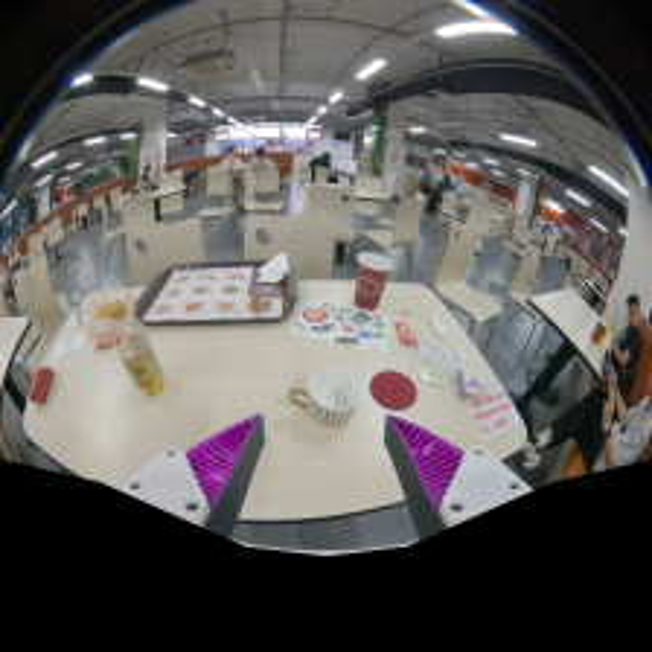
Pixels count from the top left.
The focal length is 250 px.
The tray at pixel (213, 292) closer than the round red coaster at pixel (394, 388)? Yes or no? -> No.
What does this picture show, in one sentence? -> It shows a gripper in front of a cluttered pale table with a mug, a cup, a bottle and a tray, in a big indoor dining area.
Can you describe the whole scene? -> A gripper with purple ridged fingers reaches over a pale table in a large cafeteria-style room. On the table are a tray with a printed liner, a red cup, a striped mug, a round red disc, a bottle with yellowish contents and various papers and packets. Rows of light chairs and tables fill the room behind, with a few people seated.
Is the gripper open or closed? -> It is open.
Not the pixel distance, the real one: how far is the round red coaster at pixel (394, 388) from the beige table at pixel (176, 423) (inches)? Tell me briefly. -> It's about 15.1 inches.
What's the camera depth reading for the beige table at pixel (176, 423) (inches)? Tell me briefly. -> Roughly 13.0 inches.
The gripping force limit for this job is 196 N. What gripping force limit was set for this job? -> 196 N
